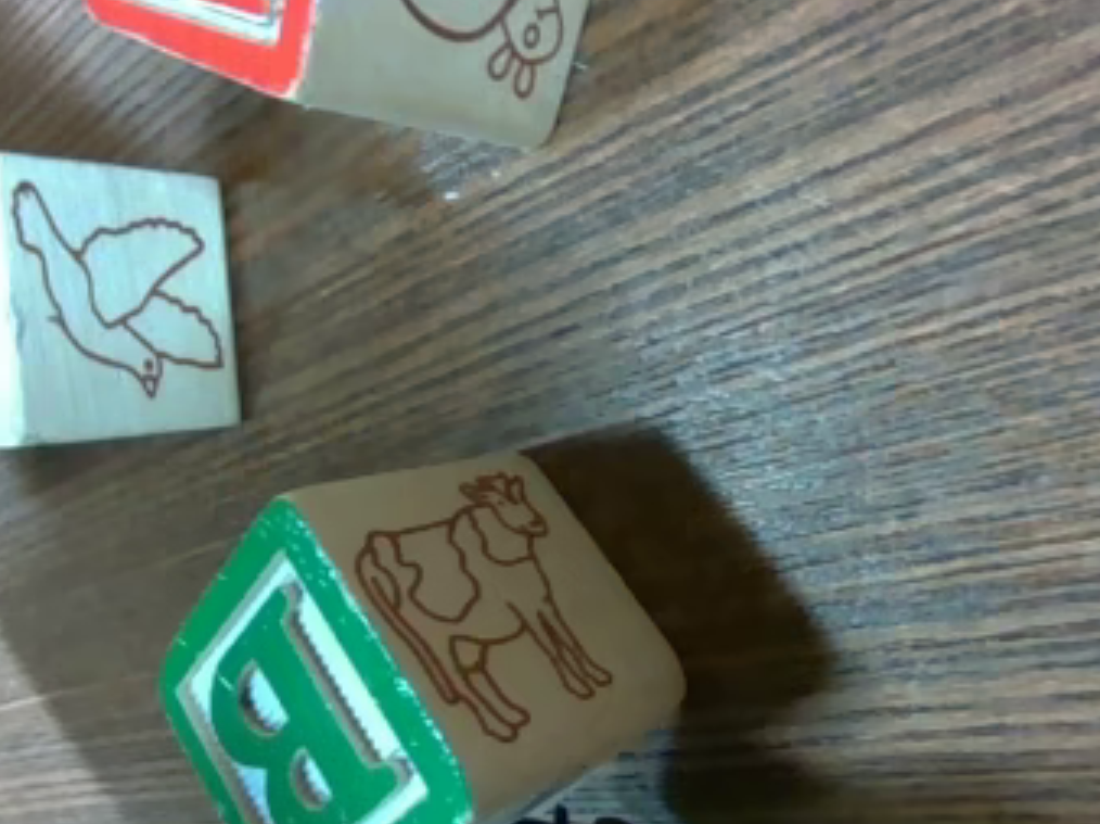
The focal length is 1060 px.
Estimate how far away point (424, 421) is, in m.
0.114
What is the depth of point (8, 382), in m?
0.108
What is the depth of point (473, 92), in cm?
8.8
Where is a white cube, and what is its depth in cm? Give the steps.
Position in the image: (50, 258)
Edges: (38, 158), (64, 440)
Size in the image = sqrt((64 - 38)^2 + (440 - 158)^2) = 283 px
Physical size: about 2.9 cm
Distance = focal length * physical size / size in the image = 1060 * 2.9 / 283 = 10.9 cm
